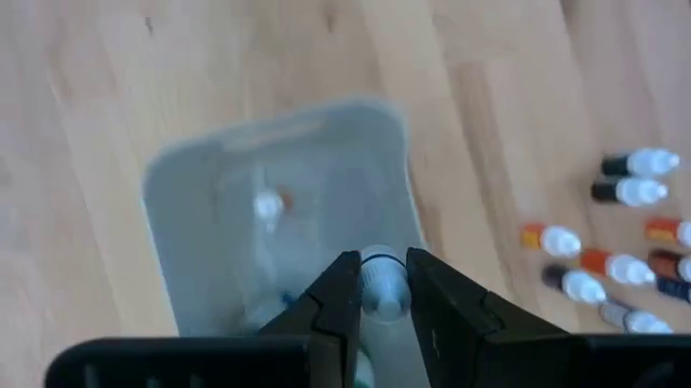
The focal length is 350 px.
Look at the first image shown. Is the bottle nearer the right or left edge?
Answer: right
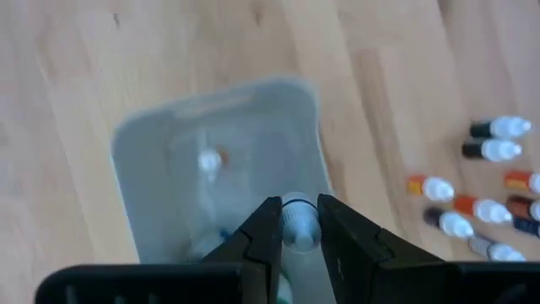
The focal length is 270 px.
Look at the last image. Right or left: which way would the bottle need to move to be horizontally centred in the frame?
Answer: left
